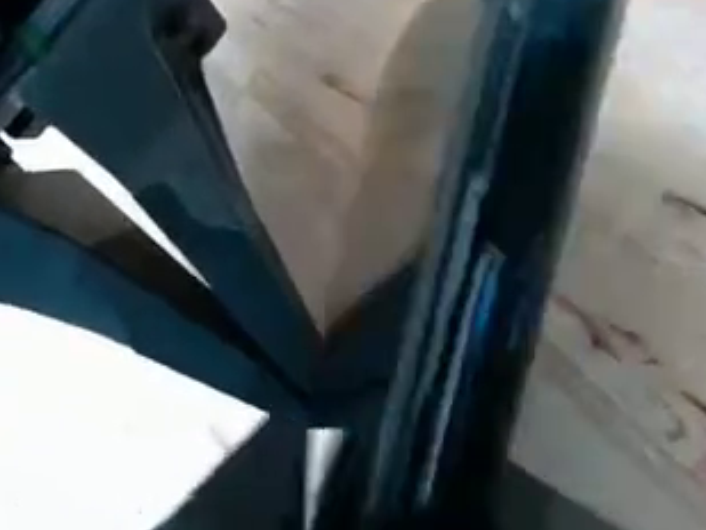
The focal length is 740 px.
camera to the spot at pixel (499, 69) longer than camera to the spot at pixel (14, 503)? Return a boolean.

False

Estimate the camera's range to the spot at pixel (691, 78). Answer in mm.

About 108 mm.

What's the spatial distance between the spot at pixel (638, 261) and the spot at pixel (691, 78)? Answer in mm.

About 26 mm.

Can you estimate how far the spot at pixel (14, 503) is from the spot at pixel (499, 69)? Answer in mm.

About 201 mm.

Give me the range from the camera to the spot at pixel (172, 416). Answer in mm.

About 166 mm.

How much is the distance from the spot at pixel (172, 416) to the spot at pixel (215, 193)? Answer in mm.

About 73 mm.

